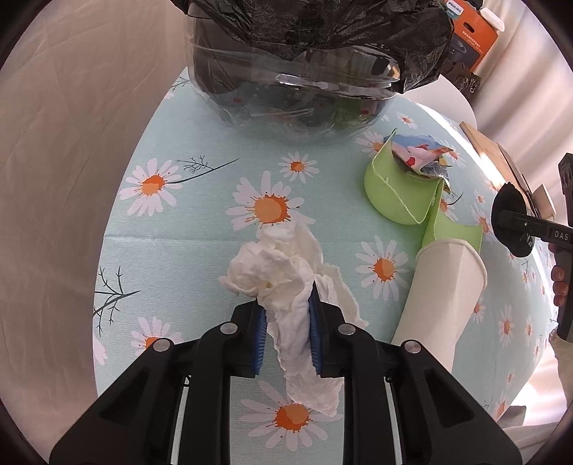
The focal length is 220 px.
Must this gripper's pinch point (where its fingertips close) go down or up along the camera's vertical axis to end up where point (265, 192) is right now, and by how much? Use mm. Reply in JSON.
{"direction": "up", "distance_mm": 67}

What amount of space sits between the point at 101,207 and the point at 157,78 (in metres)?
0.456

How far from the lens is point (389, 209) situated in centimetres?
17.2

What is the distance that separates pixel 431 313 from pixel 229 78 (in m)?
0.215

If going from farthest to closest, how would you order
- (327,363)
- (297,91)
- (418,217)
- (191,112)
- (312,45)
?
(191,112) > (418,217) > (297,91) > (312,45) > (327,363)

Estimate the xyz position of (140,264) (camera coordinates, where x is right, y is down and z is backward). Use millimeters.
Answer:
(-105, 23, -134)

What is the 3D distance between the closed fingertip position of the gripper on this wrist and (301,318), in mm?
35

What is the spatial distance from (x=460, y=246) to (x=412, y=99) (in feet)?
1.506

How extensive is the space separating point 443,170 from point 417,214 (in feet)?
0.337

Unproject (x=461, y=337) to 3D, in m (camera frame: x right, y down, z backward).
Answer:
(0.175, 0.104, -0.148)

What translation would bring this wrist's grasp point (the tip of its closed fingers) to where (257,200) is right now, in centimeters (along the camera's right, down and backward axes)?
(-2.2, -5.9, -4.1)

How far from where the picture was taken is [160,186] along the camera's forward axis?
0.162 meters

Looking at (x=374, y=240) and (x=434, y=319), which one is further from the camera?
(x=374, y=240)

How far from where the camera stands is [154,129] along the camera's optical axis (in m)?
0.189

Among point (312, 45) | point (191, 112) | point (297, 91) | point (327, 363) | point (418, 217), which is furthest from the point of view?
point (191, 112)

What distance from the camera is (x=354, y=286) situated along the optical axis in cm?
15.5

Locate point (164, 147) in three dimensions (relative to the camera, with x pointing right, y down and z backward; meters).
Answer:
(-0.118, -0.083, -0.181)

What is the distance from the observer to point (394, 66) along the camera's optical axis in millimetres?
113

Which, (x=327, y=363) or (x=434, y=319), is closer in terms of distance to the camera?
(x=327, y=363)

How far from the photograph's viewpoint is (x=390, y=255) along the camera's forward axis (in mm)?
171

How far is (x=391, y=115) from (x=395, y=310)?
0.284 meters

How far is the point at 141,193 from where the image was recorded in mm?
157

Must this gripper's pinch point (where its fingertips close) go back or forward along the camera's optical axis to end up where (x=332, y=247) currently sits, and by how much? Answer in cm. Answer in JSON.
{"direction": "forward", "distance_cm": 3.5}

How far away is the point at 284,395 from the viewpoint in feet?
0.377

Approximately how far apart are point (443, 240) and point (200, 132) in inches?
9.06

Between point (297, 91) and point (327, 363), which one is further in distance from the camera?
point (297, 91)

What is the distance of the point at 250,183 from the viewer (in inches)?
6.98
